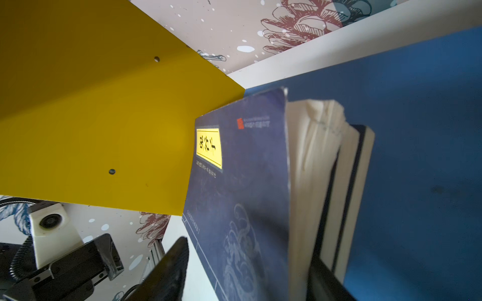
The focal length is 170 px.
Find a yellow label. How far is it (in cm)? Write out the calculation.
Position in the image: (208, 145)
Edge pixels: (208, 128), (208, 161)
Size in the image = 161 - 128 = 33 px
True size ≈ 3.2 cm
Distance = focal length × true size / size in the image = 170 × 3.2 / 33 = 16.5 cm
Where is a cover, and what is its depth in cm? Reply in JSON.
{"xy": [236, 207], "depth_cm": 11.2}
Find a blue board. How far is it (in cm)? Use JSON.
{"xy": [409, 91], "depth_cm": 11.2}
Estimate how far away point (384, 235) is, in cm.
10.0
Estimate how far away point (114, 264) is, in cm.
25.6
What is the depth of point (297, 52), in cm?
42.5
